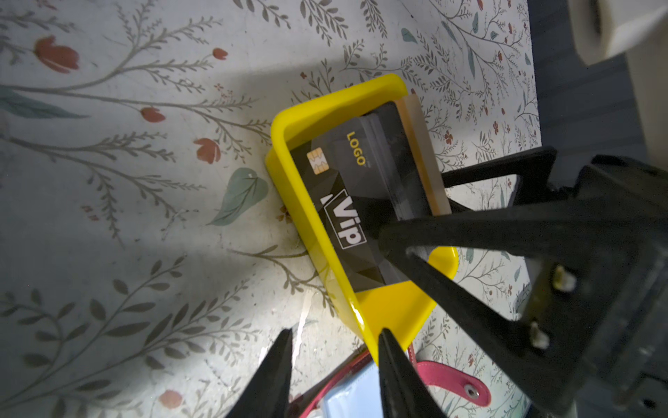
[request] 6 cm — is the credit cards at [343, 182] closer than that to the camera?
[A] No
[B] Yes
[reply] [A]
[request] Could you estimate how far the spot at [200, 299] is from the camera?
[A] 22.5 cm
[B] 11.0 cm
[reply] [B]
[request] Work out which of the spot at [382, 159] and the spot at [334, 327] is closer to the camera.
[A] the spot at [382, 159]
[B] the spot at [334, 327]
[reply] [A]
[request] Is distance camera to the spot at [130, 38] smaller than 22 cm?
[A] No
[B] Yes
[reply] [B]
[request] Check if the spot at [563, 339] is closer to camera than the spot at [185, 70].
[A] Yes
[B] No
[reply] [A]
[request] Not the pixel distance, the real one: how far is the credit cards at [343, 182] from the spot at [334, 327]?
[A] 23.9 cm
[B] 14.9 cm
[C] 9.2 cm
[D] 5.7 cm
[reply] [C]
